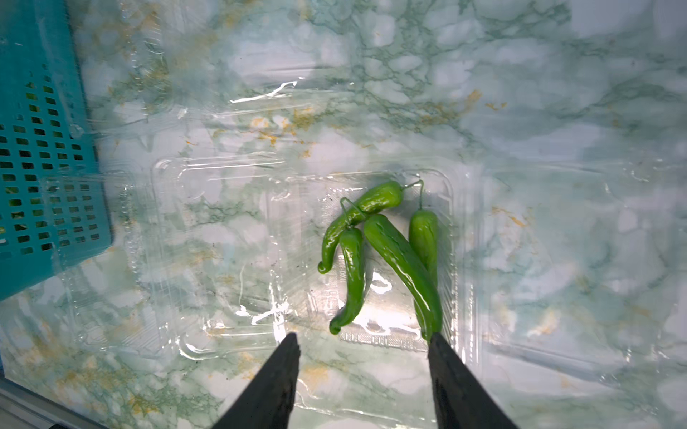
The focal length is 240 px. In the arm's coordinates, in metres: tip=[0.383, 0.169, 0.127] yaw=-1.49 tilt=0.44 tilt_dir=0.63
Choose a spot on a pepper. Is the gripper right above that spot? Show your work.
Pepper: at (385, 237)
Going straight down, the gripper lands at: (388, 262)
Error right in the image ≈ 0.002 m
Error up in the image ≈ 0.027 m
Image right, in the arm's axes = (cos(yaw), sin(yaw)) = (cos(-1.49), sin(-1.49)) = (0.081, -0.997)
Image up, in the arm's axes = (-sin(yaw), cos(yaw)) = (0.997, 0.081)
Move = error right * image right + error up * image up = 0.002 * (0.081, -0.997) + 0.027 * (0.997, 0.081) = (0.027, 0.000) m
New position = tip + move = (0.383, 0.169) + (0.027, 0.000) = (0.410, 0.169) m
Length of the move = sqrt(0.027^2 + 0.000^2) = 0.027 m
Lined up (within 0.02 m)? 0.027 >= 0.02, so no
